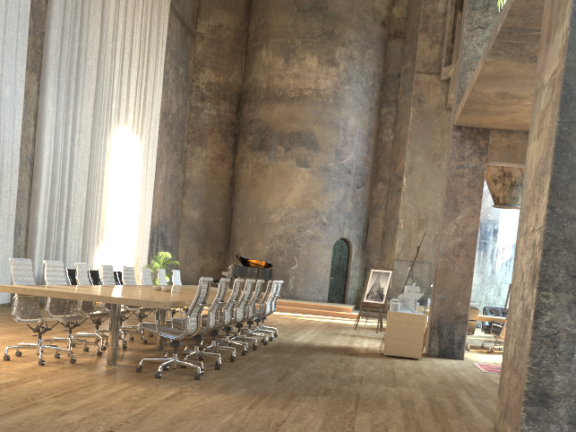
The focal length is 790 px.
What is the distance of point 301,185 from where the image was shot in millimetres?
27087

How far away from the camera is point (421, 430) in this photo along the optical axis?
604 centimetres

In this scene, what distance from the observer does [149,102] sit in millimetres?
22865

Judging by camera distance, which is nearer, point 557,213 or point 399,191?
point 557,213

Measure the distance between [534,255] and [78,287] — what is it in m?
5.16

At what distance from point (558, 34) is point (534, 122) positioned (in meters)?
0.78

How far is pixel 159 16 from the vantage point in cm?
2326

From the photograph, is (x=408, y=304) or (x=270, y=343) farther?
(x=408, y=304)

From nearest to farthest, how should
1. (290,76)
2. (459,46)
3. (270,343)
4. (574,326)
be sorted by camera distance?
1. (574,326)
2. (270,343)
3. (459,46)
4. (290,76)

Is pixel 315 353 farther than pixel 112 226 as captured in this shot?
No

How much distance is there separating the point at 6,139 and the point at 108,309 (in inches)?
218

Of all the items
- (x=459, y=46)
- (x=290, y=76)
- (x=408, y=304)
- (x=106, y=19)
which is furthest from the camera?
(x=290, y=76)

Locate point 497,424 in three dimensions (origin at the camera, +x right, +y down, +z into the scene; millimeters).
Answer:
(1749, 1722, 6334)

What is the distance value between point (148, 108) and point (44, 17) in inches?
255

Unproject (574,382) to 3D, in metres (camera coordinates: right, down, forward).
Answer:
(2.03, 1.16, 5.39)

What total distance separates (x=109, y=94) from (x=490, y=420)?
1491 centimetres

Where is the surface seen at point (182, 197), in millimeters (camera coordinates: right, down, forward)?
(-3632, -590, 27726)

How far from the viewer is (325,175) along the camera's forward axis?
1071 inches

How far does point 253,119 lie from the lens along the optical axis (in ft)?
92.6

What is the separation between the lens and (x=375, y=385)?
8.54 m

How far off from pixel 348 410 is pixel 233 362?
3064 millimetres

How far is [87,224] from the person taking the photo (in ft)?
61.1

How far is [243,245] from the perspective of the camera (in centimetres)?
2783
